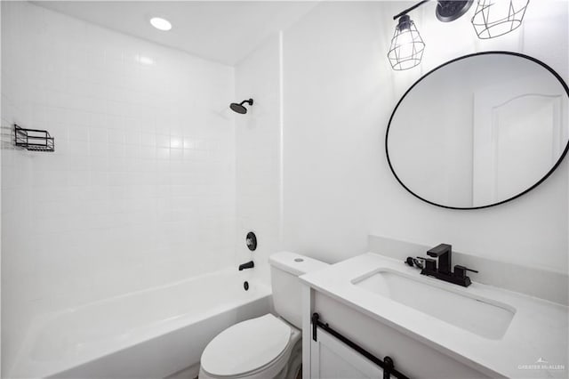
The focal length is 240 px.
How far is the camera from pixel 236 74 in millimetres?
2398

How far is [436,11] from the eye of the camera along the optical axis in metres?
0.99

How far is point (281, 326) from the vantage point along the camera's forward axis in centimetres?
139

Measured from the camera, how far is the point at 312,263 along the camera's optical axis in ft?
4.73

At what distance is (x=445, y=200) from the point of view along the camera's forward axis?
3.35 feet

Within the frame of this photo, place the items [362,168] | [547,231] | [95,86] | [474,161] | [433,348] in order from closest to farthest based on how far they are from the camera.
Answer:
[433,348] → [547,231] → [474,161] → [362,168] → [95,86]

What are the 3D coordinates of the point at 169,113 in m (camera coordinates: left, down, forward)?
(0.99, -0.66, 2.08)

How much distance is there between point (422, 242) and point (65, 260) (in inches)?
89.6

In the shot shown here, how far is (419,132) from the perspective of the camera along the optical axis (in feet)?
3.66

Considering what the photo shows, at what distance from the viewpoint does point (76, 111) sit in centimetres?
171

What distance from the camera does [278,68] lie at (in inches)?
73.9

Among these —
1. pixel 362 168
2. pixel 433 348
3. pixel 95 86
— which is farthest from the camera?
pixel 95 86

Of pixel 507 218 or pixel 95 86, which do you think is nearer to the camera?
pixel 507 218

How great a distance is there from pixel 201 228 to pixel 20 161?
1.26 metres

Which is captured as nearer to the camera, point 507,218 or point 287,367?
point 507,218

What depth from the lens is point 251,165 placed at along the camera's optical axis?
2215mm

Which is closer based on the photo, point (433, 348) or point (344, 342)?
point (433, 348)

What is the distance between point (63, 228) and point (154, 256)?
0.64 metres

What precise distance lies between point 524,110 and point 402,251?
706mm

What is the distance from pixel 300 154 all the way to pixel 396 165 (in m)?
0.72

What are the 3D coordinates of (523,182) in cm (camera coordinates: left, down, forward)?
(-83, -2, 84)

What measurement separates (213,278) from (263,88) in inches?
69.4

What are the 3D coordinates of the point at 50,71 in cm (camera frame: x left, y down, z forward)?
(158, -79, 162)
